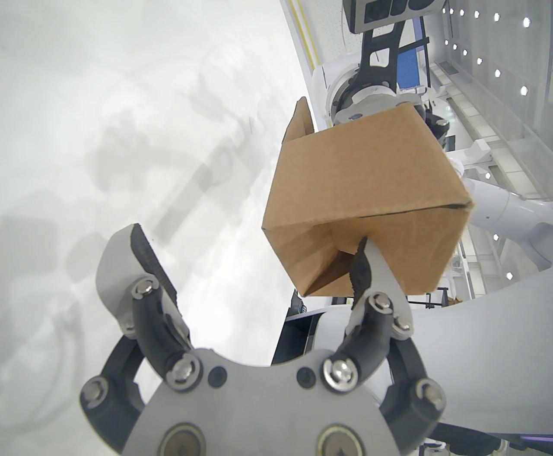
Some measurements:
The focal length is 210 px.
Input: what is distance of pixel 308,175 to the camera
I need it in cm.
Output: I'd estimate 10.2cm.
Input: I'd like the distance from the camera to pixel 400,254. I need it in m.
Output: Estimated at 0.108m.
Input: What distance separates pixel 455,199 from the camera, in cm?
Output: It's 7.0cm away.
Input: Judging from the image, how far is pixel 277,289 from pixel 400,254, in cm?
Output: That's roughly 28.7cm.
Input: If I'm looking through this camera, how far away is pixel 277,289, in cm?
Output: 37.6cm.
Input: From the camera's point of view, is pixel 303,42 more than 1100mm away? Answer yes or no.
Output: yes
